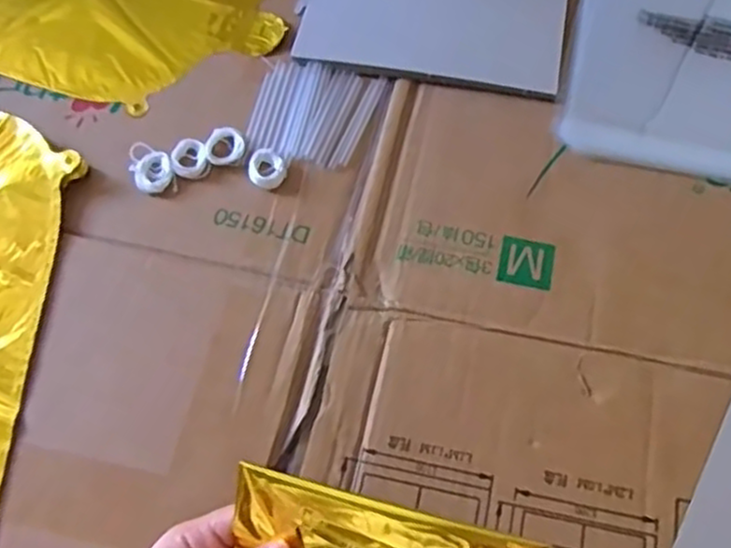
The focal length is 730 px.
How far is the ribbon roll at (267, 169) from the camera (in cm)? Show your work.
Edges: (268, 148), (268, 190)
True size ≈ 2.8 cm
Size in pixels = 190 - 148 = 42 px
Depth = focal length × true size / size in pixels = 730 × 2.8 / 42 = 48.7 cm
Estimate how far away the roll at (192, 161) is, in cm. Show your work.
Edges: (190, 138), (190, 180)
True size ≈ 2.8 cm
Size in pixels = 180 - 138 = 42 px
Depth = focal length × true size / size in pixels = 730 × 2.8 / 42 = 48.7 cm
